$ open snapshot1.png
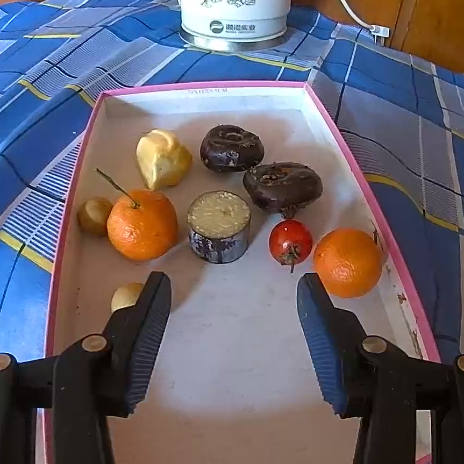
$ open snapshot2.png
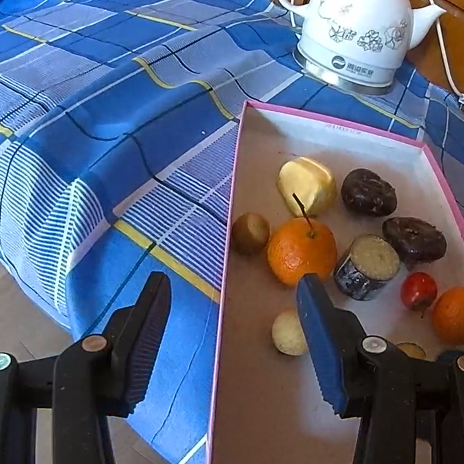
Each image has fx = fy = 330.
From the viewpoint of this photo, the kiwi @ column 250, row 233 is 7.5in away.
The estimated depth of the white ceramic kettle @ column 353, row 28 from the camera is 13.6in.
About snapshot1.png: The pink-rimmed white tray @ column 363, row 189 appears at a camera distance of 8.0in.
